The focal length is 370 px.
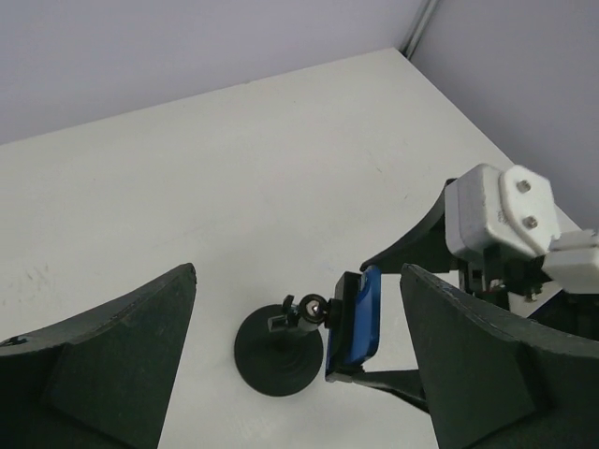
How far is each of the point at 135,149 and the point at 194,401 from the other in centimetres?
38.2

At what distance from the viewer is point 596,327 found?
0.629 ft

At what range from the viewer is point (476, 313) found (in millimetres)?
92

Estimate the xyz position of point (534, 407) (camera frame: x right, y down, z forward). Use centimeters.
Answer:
(4.2, 3.0, 6.4)

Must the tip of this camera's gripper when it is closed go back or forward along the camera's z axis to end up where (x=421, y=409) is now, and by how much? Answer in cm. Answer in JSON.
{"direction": "forward", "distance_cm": 9.1}

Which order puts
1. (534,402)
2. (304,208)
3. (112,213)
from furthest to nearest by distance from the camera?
1. (304,208)
2. (112,213)
3. (534,402)

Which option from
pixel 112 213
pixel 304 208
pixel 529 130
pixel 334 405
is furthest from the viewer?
pixel 529 130

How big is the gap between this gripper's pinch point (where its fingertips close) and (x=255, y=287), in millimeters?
363

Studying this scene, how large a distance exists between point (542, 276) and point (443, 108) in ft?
2.413

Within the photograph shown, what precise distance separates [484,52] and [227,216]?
0.644m

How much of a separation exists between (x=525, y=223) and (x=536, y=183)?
0.088ft

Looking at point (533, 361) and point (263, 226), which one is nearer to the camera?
point (533, 361)

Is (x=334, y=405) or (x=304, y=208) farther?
(x=304, y=208)

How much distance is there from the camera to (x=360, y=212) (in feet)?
1.980

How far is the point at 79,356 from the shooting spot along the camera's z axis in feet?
0.245

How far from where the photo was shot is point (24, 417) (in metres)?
0.064

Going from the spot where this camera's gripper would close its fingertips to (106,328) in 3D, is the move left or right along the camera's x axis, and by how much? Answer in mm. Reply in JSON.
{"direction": "left", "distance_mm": 42}

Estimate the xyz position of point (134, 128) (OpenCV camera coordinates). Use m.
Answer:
(-0.257, -0.169, 0.599)

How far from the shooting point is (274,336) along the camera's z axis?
1.541 feet

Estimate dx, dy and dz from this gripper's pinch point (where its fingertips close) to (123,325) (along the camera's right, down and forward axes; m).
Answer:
(-0.040, 0.005, -0.057)

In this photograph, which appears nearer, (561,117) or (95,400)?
(95,400)

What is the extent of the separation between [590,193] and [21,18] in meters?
0.940

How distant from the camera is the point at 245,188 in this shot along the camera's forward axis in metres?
0.583

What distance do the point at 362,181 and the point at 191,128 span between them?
11.86 inches

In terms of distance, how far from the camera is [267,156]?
2.050ft

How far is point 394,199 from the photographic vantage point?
24.89 inches

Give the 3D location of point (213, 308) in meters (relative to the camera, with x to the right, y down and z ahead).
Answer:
(-0.103, 0.096, 0.480)
